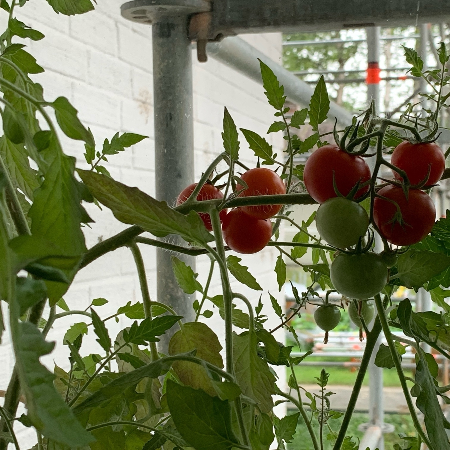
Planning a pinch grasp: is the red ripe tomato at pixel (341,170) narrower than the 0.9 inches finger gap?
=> no
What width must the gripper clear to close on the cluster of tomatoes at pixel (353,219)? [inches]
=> 3.5
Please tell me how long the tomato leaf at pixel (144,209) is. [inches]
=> 3.6
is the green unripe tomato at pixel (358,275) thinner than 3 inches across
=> yes
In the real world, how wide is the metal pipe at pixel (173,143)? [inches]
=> 1.8
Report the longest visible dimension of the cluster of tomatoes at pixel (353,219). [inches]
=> 5.6
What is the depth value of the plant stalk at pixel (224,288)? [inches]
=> 21.2
